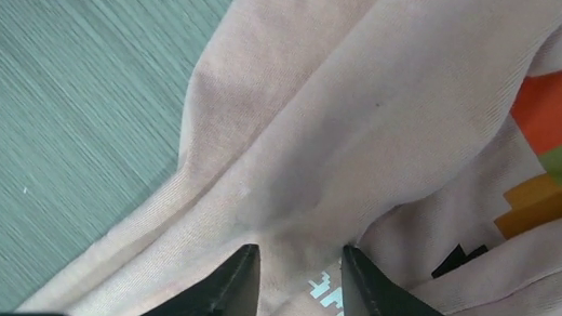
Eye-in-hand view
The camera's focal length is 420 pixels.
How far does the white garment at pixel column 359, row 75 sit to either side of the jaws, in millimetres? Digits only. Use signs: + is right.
16
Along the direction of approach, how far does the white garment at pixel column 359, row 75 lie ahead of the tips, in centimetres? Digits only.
1.2
